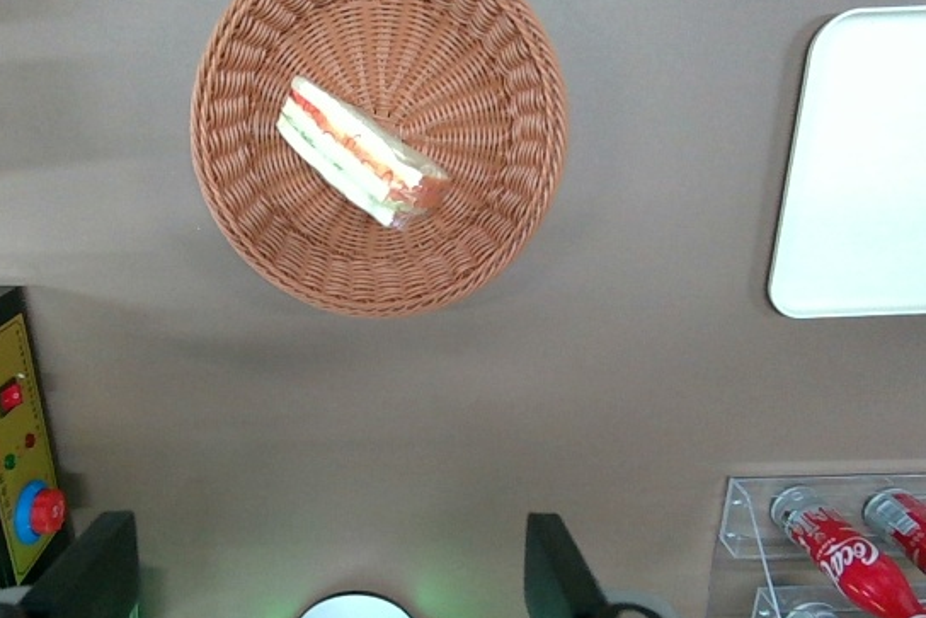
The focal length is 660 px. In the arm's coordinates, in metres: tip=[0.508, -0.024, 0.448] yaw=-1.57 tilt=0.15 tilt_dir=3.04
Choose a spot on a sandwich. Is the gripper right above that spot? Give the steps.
Sandwich: pixel (361, 155)
Where the gripper would land: (376, 216)
Offset right in the picture ≈ -0.007 m
Offset up in the picture ≈ 0.060 m
Picture right, in the arm's axes = (cos(yaw), sin(yaw)) = (cos(-1.57), sin(-1.57)) = (0.001, -1.000)
Picture up, in the arm's axes = (-sin(yaw), cos(yaw)) = (1.000, 0.001)
Move = offset right × picture right + offset up × picture up = -0.007 × (0.001, -1.000) + 0.060 × (1.000, 0.001) = (0.060, 0.007) m
Target = tip + move = (0.508, -0.024) + (0.060, 0.007) = (0.568, -0.017) m
Distance to move = √(0.060² + 0.007²) = 0.060 m
Lined up (within 0.02 m)? 0.060 ≥ 0.02, so no
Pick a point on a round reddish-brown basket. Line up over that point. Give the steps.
Round reddish-brown basket: pixel (262, 227)
Where the gripper would land: (376, 216)
Offset right in the picture ≈ -0.096 m
Offset up in the picture ≈ -0.005 m
Picture right, in the arm's axes = (cos(yaw), sin(yaw)) = (cos(-1.57), sin(-1.57)) = (0.001, -1.000)
Picture up, in the arm's axes = (-sin(yaw), cos(yaw)) = (1.000, 0.001)
Move = offset right × picture right + offset up × picture up = -0.096 × (0.001, -1.000) + (-0.005) × (1.000, 0.001) = (-0.005, 0.096) m
Target = tip + move = (0.508, -0.024) + (-0.005, 0.096) = (0.503, 0.072) m
Distance to move = √((-0.005)² + 0.096²) = 0.096 m
Lined up to begin with (within 0.02 m)? 0.096 ≥ 0.02, so no
